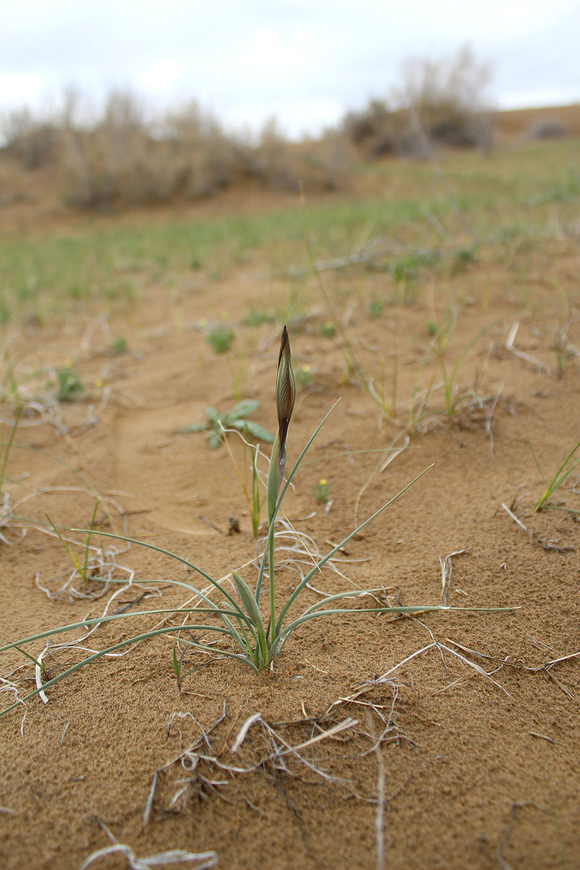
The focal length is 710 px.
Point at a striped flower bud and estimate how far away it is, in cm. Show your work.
Pixel: (285, 393)
Opposite edges: (281, 469), (285, 326)
Size in pixels = sqrt((285 - 281)**2 + (469 - 326)**2) = 143 px
True size ~ 5.6 cm
Depth = focal length * true size / size in pixels = 710 * 5.6 / 143 = 27.8 cm
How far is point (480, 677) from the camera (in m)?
0.333
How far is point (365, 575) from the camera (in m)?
0.399
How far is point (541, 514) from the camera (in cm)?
42.0
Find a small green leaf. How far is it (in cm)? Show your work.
Pixel: (248, 600)
Opposite edges: (234, 571), (262, 630)
Size in pixels = sqrt((262 - 234)**2 + (630 - 571)**2) = 65 px
True size ~ 2.9 cm
Depth = focal length * true size / size in pixels = 710 * 2.9 / 65 = 31.7 cm
